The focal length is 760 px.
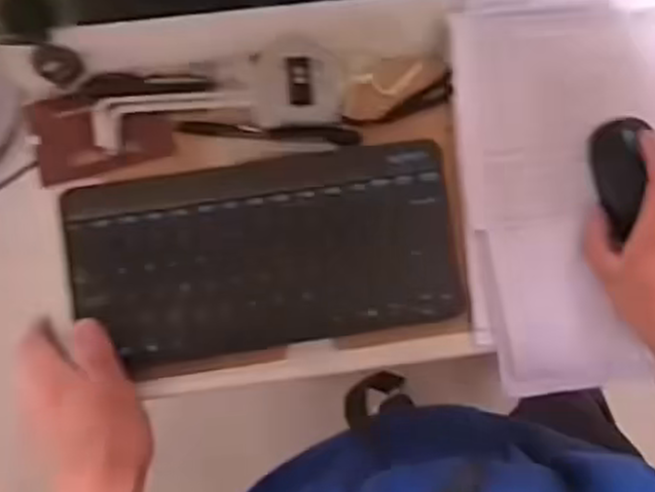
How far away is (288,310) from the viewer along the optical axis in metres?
0.571

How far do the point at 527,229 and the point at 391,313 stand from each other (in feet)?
0.400

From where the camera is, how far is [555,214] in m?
0.565

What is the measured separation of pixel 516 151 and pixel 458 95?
0.061m

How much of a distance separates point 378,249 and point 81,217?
21.7 centimetres

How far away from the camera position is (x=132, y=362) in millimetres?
569

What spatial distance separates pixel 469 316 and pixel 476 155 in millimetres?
123

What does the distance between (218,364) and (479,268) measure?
0.205 metres

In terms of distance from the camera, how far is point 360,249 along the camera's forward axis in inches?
22.45

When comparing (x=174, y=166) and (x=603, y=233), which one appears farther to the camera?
(x=174, y=166)

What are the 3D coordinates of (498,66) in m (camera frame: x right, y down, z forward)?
(0.130, -0.136, 0.567)

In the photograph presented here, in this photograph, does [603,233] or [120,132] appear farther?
[120,132]

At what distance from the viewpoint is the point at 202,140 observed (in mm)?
610

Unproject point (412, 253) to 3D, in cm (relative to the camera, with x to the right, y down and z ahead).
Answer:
(6.4, 0.6, 56.3)

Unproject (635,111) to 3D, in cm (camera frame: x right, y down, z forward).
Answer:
(23.7, -10.5, 56.1)

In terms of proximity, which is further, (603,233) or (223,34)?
(223,34)

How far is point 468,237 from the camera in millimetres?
572

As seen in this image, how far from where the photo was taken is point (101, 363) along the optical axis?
21.85 inches

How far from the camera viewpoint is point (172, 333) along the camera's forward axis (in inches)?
22.66

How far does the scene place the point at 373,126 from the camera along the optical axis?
1.936 ft

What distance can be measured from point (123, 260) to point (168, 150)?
98 millimetres
